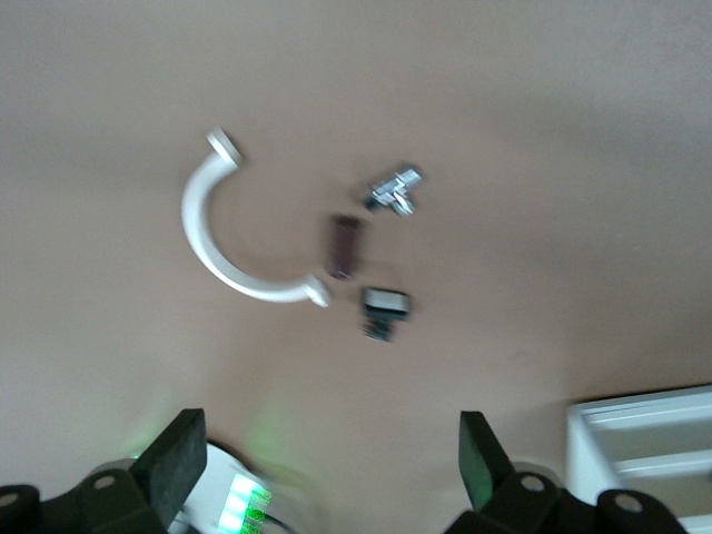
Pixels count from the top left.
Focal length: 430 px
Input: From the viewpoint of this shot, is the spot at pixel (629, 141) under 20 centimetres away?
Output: No.
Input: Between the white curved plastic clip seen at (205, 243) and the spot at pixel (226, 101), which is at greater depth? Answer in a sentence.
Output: The white curved plastic clip seen at (205, 243), it's more distant.
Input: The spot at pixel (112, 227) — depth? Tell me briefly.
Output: 45.7 centimetres from the camera.
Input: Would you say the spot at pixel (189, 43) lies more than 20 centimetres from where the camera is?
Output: Yes.
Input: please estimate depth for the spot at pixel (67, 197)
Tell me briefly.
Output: Roughly 44.1 centimetres.
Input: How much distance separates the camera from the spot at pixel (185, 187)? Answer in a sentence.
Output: It's 43.1 centimetres away.
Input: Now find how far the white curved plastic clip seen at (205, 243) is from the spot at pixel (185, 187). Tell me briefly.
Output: Close to 5.9 centimetres.
